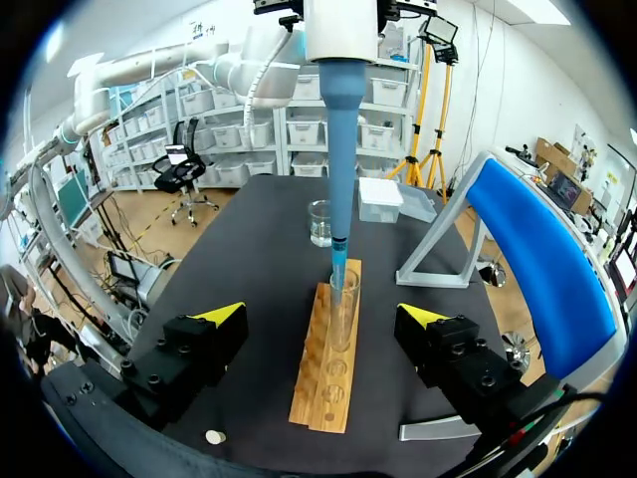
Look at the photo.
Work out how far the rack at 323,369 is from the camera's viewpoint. approximately 18.8 centimeters
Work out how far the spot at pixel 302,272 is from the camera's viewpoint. approximately 40.3 centimeters
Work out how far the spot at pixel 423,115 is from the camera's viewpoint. approximately 177.9 centimeters
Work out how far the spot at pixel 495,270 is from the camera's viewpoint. approximately 122.7 centimeters
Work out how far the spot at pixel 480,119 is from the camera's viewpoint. approximately 165.7 centimeters
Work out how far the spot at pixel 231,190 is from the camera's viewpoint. approximately 223.5 centimeters
